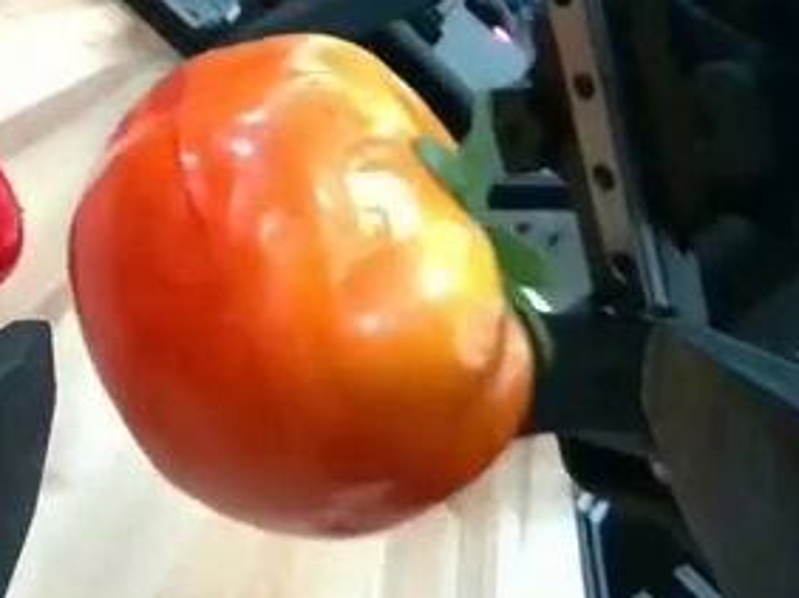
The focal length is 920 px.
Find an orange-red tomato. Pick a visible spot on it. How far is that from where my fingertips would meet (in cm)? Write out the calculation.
Where the fingertips would meet: at (356, 359), depth ≈ 11.0 cm
Orange-red tomato: at (304, 335), depth ≈ 11.1 cm
Forward = object depth − fingertip depth = 11.1 − 11.0 = 0.1 cm
Right of the fingertips ≈ -0.6 cm
Down from the fingertips ≈ -0.2 cm
Straight-line distance = √(forward² + right² + down²) = √(0.1² + (-0.6)² + (-0.2)²) = 0.6 cm
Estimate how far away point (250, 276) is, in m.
0.11
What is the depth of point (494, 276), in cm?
12.8
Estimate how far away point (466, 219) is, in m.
0.13
